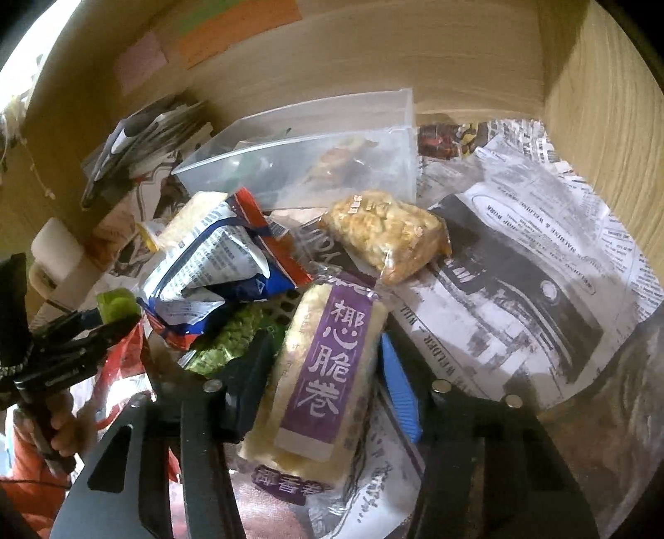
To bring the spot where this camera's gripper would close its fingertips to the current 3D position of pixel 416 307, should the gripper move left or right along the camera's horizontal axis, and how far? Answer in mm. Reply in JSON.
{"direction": "right", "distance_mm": 51}

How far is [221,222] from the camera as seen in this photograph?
0.423 feet

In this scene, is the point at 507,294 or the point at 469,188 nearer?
the point at 507,294

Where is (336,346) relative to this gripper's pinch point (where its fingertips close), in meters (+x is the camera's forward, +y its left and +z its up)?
(-0.031, -0.003, 0.008)

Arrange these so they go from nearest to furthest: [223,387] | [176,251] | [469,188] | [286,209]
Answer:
[223,387] → [176,251] → [469,188] → [286,209]

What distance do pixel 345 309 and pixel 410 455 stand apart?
7.2 cm

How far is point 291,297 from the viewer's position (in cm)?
13.2

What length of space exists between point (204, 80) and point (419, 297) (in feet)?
1.42

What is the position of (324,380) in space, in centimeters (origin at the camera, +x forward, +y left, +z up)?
(9.0, 0.0, -4.0)

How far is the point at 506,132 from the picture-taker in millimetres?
240

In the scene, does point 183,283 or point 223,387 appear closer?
point 223,387

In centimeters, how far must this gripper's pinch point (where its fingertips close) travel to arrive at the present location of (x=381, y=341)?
3.2

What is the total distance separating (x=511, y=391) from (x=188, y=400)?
0.13m

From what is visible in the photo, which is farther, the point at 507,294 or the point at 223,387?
the point at 507,294

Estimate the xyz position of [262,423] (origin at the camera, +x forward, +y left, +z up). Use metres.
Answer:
(0.080, 0.023, -0.054)

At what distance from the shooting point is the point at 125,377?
0.10 m

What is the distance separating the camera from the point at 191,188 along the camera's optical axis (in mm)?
258

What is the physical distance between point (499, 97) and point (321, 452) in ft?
1.34

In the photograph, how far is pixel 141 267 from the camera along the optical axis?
0.27 metres

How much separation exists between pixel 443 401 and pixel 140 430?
0.09m

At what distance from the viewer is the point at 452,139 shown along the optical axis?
0.27m

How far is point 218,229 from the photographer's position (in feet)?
0.40

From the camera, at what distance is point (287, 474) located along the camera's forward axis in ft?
0.23

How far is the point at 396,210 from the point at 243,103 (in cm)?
32.6

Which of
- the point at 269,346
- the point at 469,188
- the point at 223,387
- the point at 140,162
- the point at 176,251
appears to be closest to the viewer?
the point at 223,387

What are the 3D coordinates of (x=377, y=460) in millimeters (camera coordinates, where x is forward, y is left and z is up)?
(88, -23, -81)

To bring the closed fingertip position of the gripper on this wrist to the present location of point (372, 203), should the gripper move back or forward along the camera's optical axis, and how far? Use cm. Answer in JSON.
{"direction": "forward", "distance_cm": 4.0}
